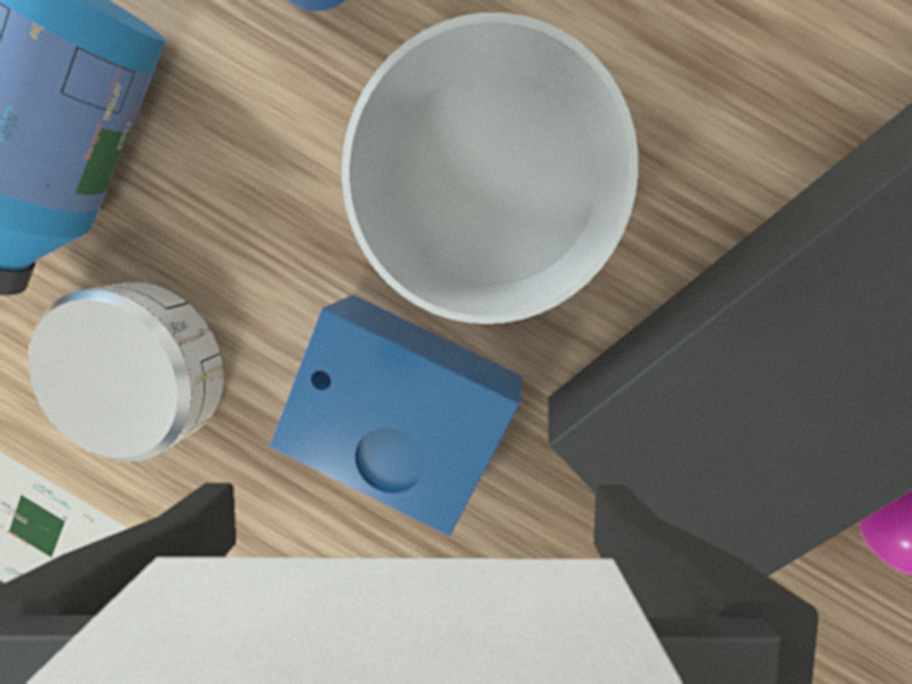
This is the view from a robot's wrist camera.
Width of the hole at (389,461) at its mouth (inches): 1.2
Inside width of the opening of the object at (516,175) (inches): 4.0
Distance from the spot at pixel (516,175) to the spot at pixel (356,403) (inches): 4.7
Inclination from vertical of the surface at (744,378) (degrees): 90
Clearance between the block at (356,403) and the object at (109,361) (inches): 1.7
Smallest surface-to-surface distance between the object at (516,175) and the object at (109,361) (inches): 4.1
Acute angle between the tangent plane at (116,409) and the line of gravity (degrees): 90
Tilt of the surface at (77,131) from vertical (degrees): 25
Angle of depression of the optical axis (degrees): 74
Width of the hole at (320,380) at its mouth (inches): 0.4
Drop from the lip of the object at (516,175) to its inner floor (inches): 1.6
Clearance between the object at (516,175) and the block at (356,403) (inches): 0.8
